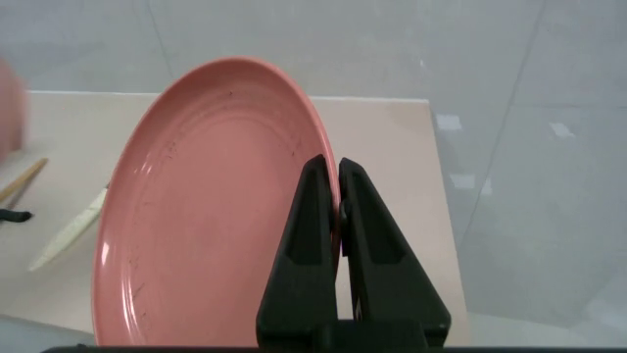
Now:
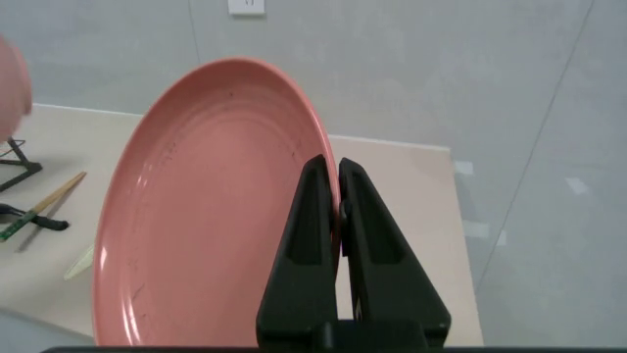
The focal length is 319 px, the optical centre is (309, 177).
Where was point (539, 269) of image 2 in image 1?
[523, 215]
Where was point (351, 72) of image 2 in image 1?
[319, 26]
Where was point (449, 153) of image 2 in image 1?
[428, 105]
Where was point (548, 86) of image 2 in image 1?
[527, 25]
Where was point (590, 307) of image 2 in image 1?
[572, 247]
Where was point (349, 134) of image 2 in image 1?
[324, 95]
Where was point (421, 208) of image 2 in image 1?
[400, 165]
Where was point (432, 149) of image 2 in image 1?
[411, 103]
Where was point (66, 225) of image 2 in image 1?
[28, 215]
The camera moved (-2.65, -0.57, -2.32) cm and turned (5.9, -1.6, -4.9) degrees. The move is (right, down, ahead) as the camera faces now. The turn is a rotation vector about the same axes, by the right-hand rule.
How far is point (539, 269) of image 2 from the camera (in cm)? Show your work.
In image 1: (523, 215)
Lens distortion: small
Without the rotation = (523, 215) rotated by (-5.9, 1.6, 4.9) degrees = (535, 269)
Parallax in x = 535 − 539 = -4 px, too small to triangulate
Depth by eye ≈ 78.2 cm
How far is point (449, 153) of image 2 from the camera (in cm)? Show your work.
In image 1: (428, 105)
Lens distortion: small
Without the rotation = (428, 105) rotated by (-5.9, 1.6, 4.9) degrees = (441, 149)
Parallax in x = 441 − 449 = -8 px, too small to triangulate
Depth by eye ≈ 67.2 cm
